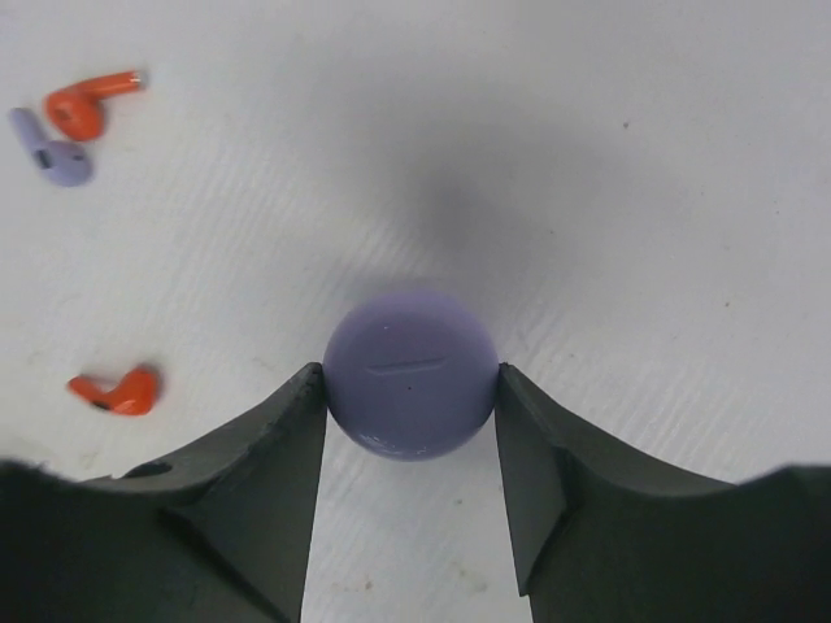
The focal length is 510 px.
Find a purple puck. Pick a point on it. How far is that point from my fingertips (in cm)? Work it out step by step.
Where the fingertips would meet: at (412, 375), depth ≈ 14.9 cm
Purple puck: at (410, 362), depth ≈ 13.3 cm
Ahead = object depth − fingertip depth = 13.3 − 14.9 = -1.6 cm
Right of the fingertips ≈ 0.0 cm
Down from the fingertips ≈ -0.5 cm
Straight-line distance = √(ahead² + right² + down²) = √((-1.6)² + 0.0² + (-0.5)²) = 1.7 cm
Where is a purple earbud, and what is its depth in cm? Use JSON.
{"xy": [61, 161], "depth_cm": 16.2}
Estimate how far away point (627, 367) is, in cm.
17.6
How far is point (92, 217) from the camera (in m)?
0.17
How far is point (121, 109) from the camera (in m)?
0.17
